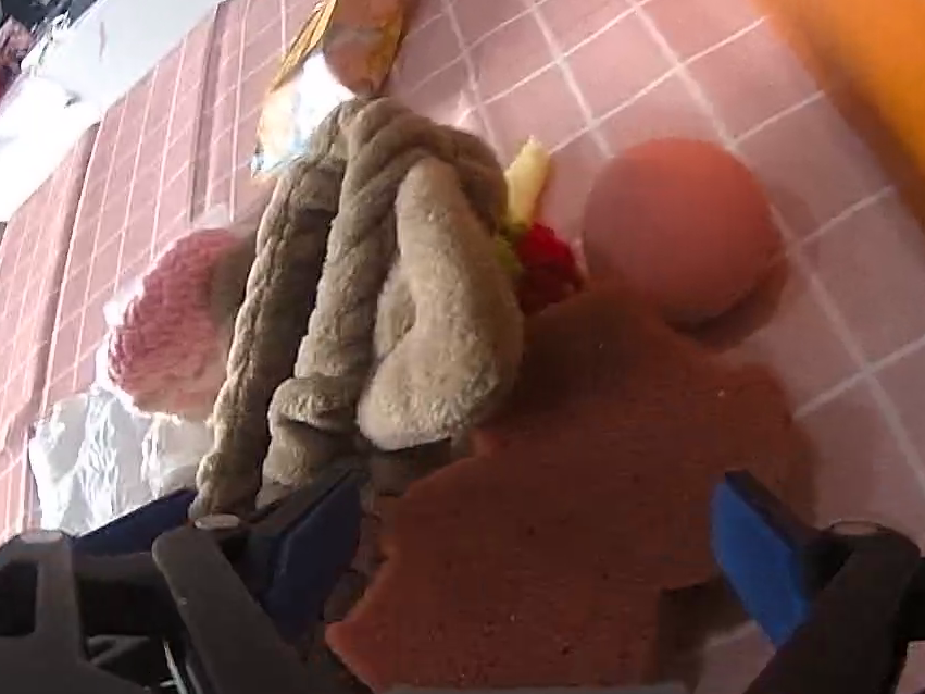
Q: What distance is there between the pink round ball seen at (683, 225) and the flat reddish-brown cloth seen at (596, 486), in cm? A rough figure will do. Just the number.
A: 8
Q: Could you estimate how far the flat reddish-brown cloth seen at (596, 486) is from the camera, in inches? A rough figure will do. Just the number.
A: 8
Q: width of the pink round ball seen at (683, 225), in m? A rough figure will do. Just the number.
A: 0.06
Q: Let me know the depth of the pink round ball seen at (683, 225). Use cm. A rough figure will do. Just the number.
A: 22
